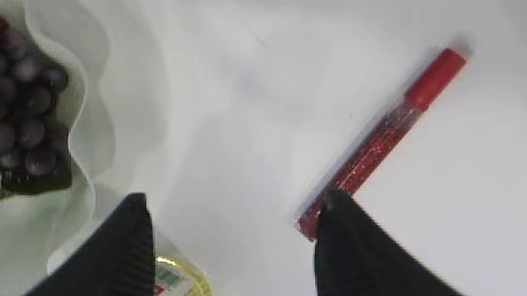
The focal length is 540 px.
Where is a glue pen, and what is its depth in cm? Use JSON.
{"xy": [383, 140], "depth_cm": 28.6}
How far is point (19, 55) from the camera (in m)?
0.35
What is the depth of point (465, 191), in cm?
28.1
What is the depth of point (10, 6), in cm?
35.4
